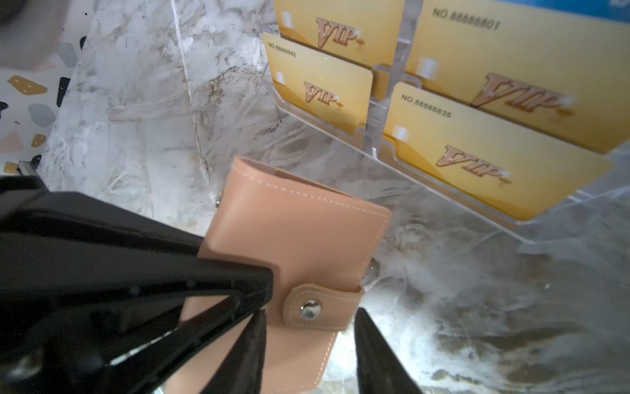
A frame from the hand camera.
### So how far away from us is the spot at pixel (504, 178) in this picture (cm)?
That's 10.7 centimeters.

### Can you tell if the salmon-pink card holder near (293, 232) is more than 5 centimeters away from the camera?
Yep

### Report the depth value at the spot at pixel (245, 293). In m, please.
I'd say 0.087 meters.

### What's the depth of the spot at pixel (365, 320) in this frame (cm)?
I'd estimate 8.4 centimeters.

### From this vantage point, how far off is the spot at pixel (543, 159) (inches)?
Close to 3.6 inches.

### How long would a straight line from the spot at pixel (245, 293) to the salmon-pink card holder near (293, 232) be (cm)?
Around 2.9 centimeters, point to point.

